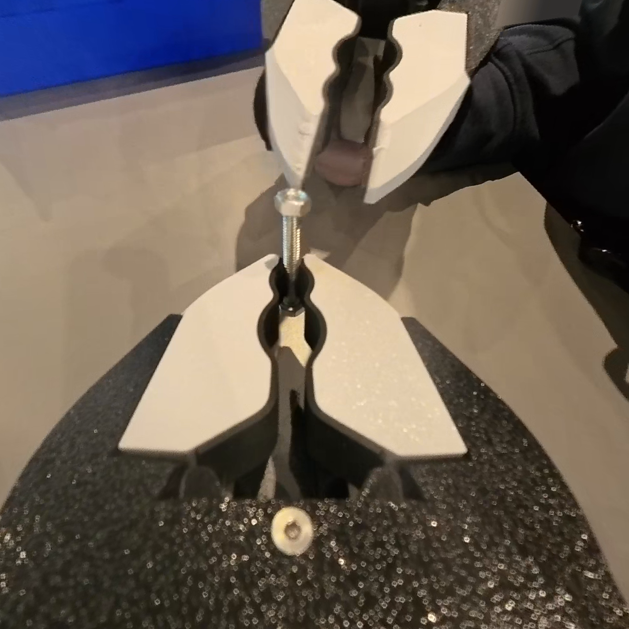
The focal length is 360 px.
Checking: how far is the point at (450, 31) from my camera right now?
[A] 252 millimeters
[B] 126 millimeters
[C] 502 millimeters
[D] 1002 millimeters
B
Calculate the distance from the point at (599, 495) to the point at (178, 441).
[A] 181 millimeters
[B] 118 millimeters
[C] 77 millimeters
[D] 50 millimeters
A
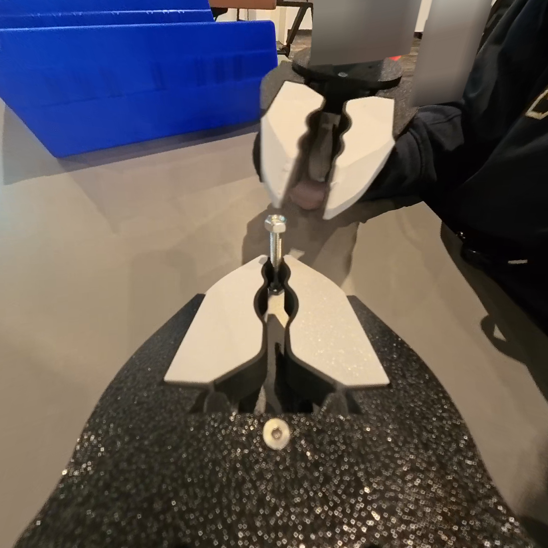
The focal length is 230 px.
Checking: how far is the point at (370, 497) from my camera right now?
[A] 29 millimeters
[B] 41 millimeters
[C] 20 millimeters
B
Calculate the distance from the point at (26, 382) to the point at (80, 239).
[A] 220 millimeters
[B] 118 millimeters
B
